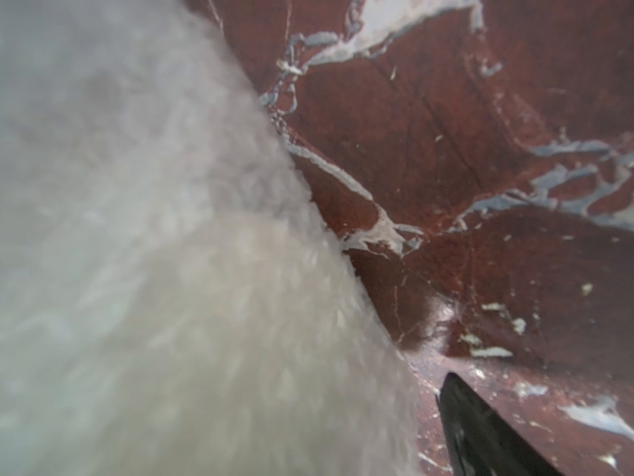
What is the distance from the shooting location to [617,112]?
0.207 ft

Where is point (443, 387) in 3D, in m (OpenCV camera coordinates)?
(0.045, 0.049, 0.092)

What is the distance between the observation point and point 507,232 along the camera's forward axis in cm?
8.2

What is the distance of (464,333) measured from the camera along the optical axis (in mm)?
98

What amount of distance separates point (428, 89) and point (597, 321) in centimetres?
8.4

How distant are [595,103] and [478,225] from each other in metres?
0.039

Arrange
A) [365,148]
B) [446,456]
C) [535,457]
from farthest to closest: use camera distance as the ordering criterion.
[446,456], [365,148], [535,457]

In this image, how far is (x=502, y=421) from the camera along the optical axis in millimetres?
70

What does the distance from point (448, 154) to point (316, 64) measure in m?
0.052

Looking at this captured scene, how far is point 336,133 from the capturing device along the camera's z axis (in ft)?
0.310

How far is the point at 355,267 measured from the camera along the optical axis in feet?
0.357

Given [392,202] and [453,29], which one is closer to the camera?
[453,29]

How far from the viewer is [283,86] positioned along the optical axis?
0.319 feet

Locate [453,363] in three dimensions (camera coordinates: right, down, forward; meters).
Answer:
(0.054, 0.046, 0.104)

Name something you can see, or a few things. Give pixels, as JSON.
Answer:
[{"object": "bubble wrap", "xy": [139, 247]}]

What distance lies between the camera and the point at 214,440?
0.062 metres

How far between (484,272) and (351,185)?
0.175ft

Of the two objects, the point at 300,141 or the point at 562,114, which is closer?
the point at 562,114
